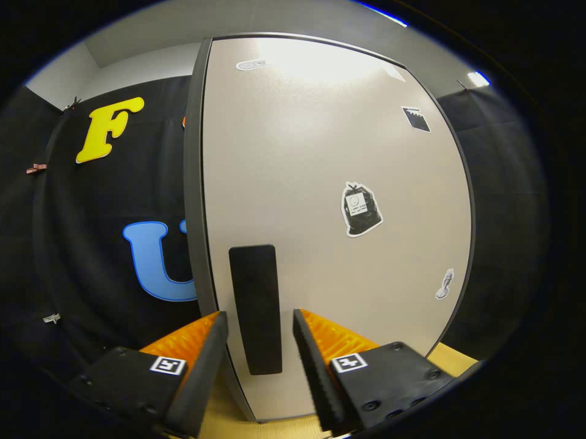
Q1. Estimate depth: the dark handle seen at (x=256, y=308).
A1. About 13.4cm.

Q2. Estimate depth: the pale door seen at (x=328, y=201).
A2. About 15.4cm.

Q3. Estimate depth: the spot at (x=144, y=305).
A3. About 41.6cm.

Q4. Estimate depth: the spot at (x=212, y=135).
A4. About 13.6cm.

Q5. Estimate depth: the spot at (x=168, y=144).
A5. About 47.1cm.

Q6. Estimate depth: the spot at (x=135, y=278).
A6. About 41.5cm.

